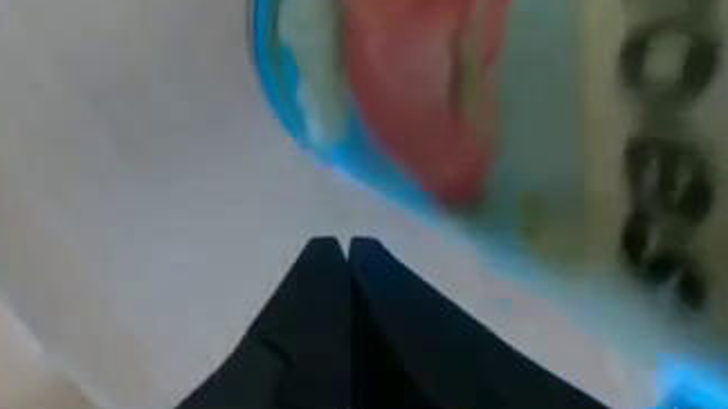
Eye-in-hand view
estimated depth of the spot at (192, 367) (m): 0.31
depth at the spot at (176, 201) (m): 0.29
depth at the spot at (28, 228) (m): 0.26
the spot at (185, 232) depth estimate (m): 0.29
